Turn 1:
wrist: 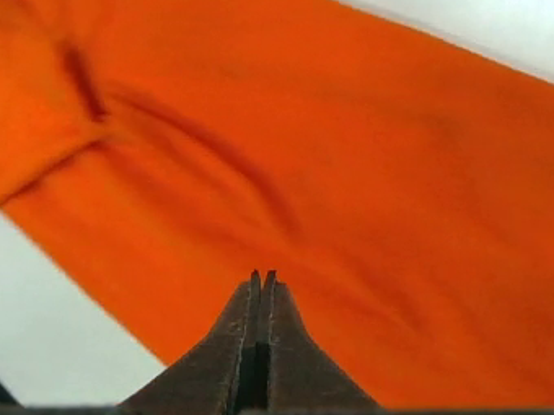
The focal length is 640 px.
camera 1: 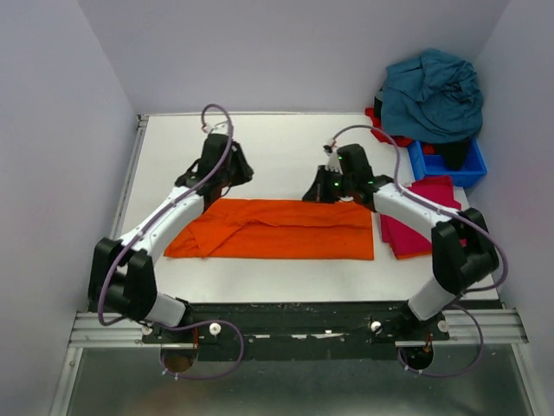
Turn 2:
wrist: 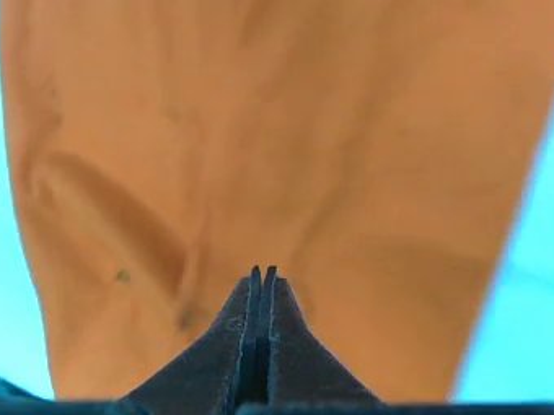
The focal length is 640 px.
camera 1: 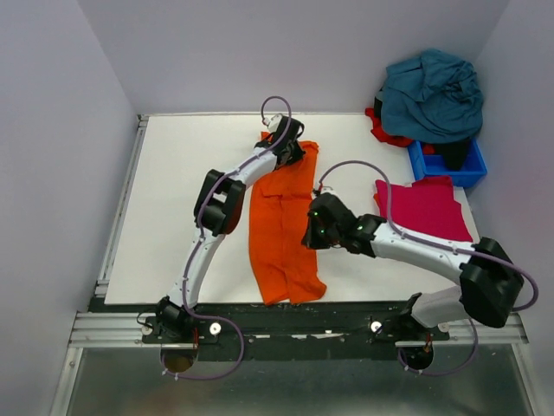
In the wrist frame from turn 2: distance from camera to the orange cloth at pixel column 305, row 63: 20.7 cm
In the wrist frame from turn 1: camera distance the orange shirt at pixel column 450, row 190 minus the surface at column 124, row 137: -10.6 cm
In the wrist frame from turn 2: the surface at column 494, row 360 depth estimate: 20.6 cm
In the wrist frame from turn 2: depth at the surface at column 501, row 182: 19.1 cm
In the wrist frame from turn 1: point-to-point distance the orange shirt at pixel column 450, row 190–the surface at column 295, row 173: 6.8 cm
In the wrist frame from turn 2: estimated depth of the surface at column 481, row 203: 19.5 cm
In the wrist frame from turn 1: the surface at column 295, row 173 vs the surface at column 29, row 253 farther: the surface at column 29, row 253
